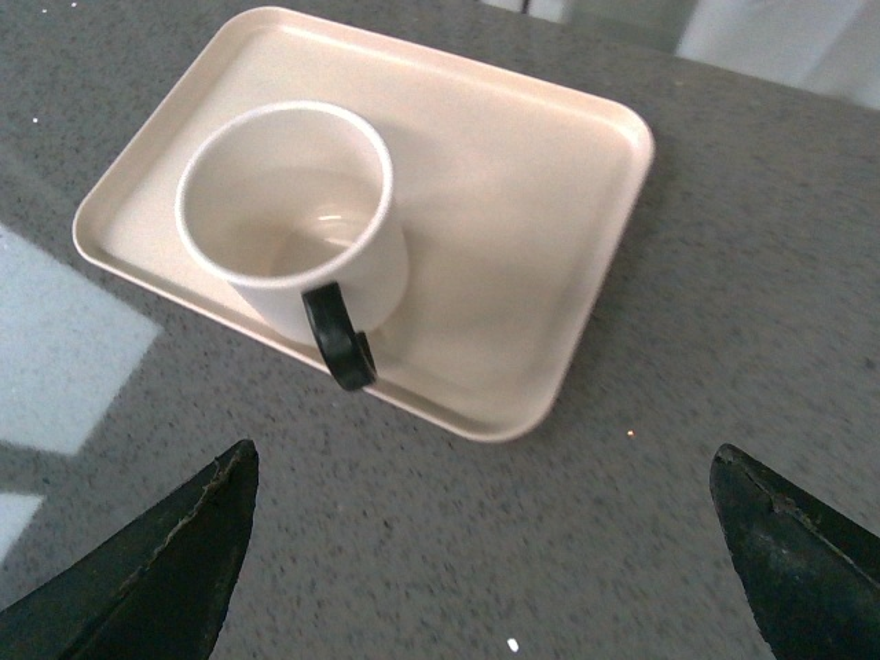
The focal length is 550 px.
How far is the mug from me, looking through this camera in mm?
301 mm
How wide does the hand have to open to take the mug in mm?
115 mm
